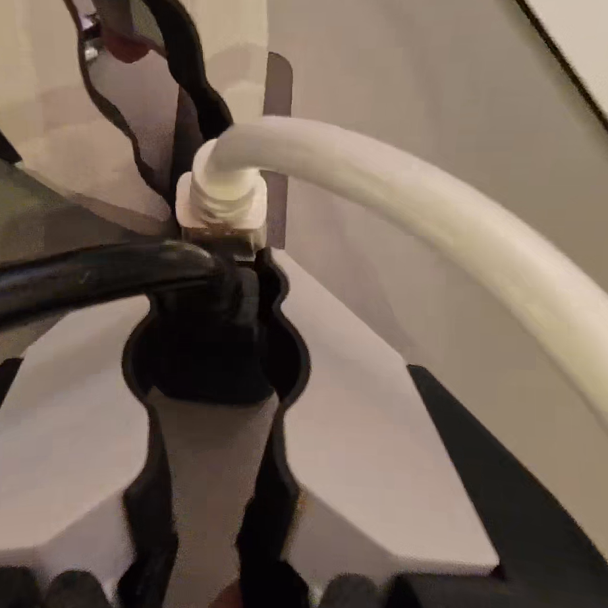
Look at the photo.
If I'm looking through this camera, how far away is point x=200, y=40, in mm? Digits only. 121
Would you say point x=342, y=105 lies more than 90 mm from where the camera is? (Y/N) Y
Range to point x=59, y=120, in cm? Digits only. 11.1
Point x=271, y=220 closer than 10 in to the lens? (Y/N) Y
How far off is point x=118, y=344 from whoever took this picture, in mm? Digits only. 92
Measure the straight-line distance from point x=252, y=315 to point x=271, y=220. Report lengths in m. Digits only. 0.063
